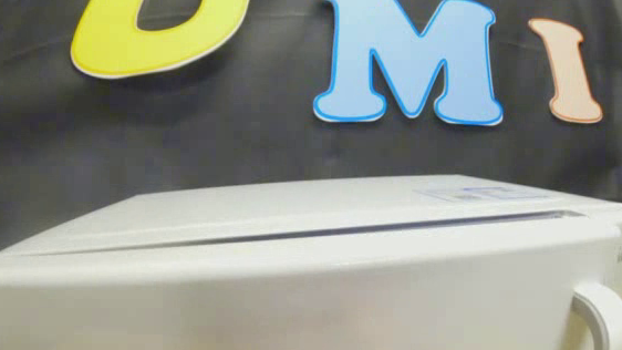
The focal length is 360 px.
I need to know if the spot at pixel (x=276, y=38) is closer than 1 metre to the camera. Yes
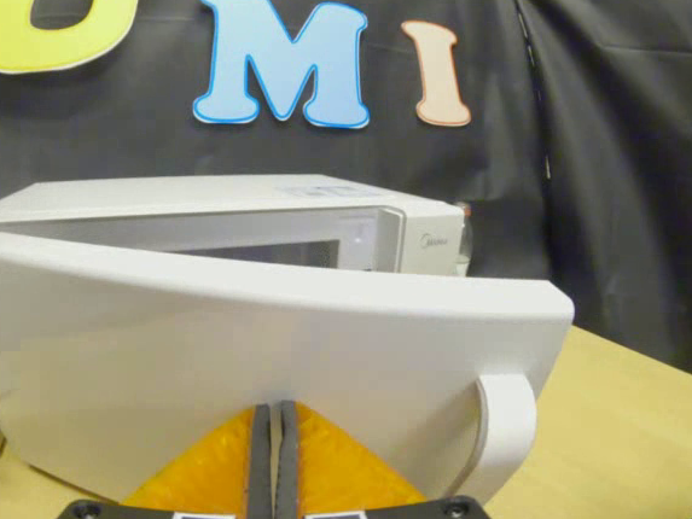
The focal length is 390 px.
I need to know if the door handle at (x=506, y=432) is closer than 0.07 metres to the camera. No
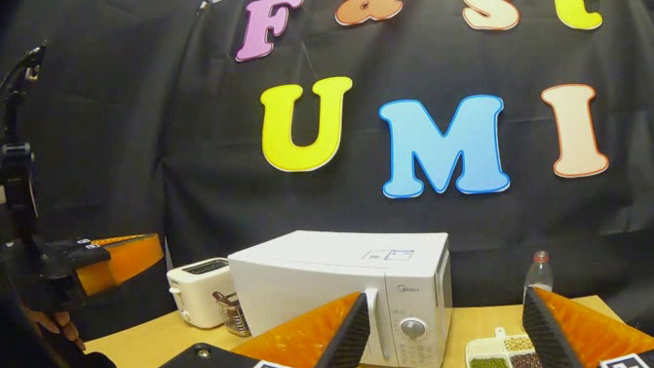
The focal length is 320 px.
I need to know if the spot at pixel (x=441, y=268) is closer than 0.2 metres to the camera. No
